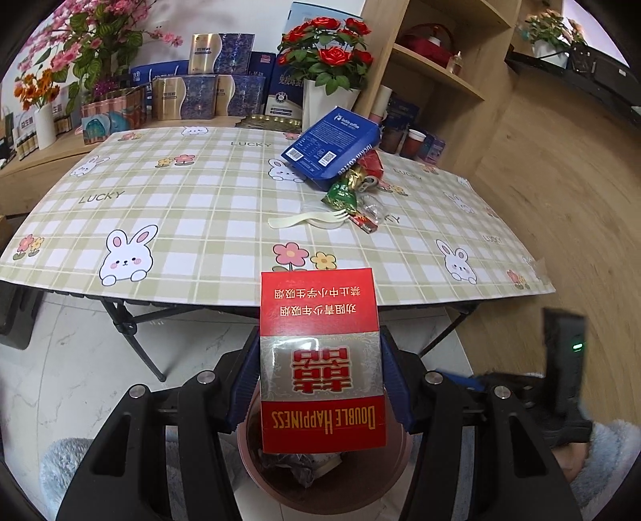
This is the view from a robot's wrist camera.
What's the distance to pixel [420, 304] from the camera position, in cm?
The depth is 28.4 cm.
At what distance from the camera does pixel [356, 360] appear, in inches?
Somewhere near 4.0 in.
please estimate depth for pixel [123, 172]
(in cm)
Somewhere near 32.6 cm.
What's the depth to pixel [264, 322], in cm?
Close to 10.7 cm.
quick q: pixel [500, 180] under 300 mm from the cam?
nope
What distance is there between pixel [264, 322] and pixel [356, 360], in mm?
Just about 44 mm.
